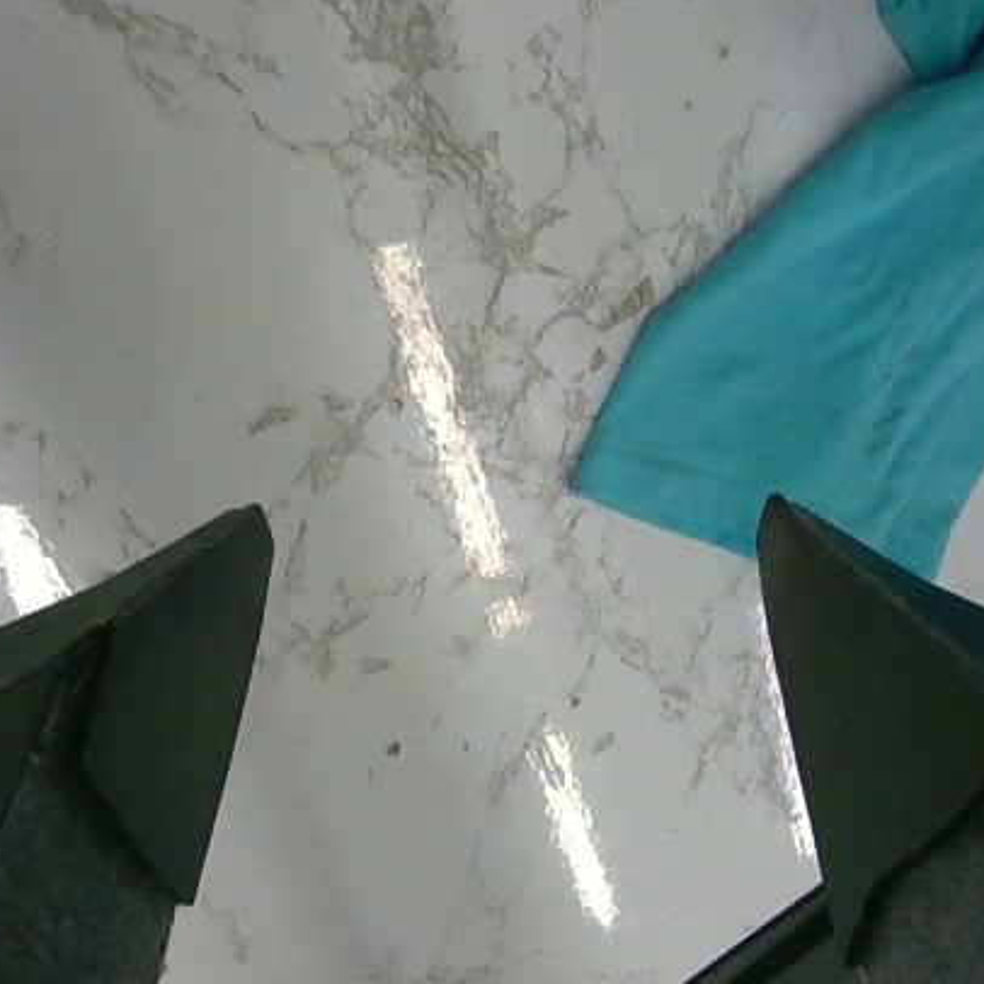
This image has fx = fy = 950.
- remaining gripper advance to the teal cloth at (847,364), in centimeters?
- about 17.0 cm
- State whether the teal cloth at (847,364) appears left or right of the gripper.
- right
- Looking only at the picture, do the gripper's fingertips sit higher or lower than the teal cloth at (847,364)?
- lower
